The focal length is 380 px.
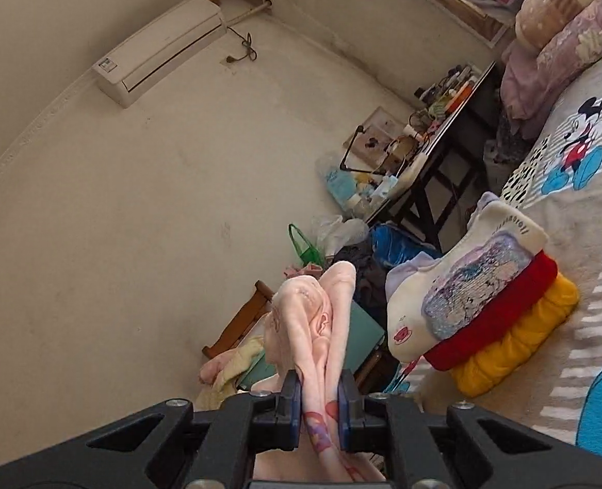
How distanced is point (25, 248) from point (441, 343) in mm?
1958

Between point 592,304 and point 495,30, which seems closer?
point 592,304

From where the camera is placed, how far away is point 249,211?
1.822 metres

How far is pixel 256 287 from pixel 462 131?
144.5 centimetres

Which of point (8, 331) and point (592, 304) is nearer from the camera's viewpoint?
point (592, 304)

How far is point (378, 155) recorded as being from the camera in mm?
1887

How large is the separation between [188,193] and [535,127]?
1.535 meters

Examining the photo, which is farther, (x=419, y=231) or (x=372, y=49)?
(x=372, y=49)

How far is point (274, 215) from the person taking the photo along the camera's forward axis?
72.03 inches

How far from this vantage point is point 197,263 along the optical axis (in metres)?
1.718

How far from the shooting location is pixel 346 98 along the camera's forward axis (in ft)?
6.942

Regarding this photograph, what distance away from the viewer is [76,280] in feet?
5.250

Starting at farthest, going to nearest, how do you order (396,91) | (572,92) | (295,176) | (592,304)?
(396,91)
(295,176)
(572,92)
(592,304)

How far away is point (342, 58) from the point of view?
2.211m

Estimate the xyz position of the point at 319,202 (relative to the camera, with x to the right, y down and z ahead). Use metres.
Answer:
(0.087, -0.204, 1.875)

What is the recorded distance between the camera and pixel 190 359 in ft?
5.227

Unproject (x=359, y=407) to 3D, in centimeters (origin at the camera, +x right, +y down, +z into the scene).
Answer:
(1.5, 4.3, 9.4)

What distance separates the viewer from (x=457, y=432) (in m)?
0.071

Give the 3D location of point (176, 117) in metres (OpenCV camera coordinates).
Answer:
(-0.670, -0.694, 1.918)

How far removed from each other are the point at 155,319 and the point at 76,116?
4.130 ft

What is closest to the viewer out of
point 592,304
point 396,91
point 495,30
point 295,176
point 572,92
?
point 592,304

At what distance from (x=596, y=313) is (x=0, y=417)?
7.299 feet

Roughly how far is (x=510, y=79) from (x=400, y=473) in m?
1.538
